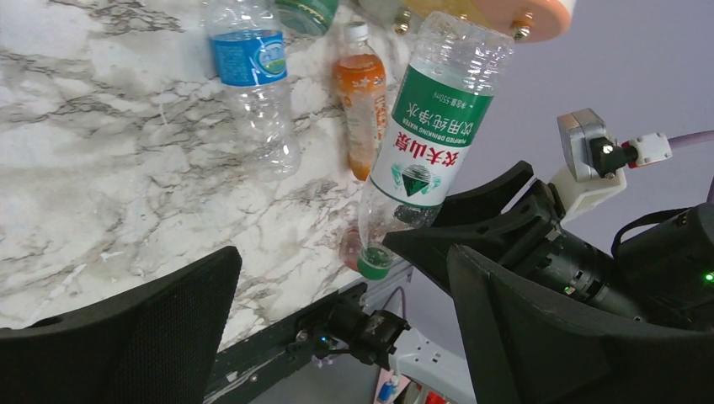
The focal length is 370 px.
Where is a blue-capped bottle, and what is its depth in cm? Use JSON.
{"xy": [242, 20], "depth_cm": 33.4}
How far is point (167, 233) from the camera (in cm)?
36.4
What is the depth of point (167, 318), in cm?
9.2
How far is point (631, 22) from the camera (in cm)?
59.7
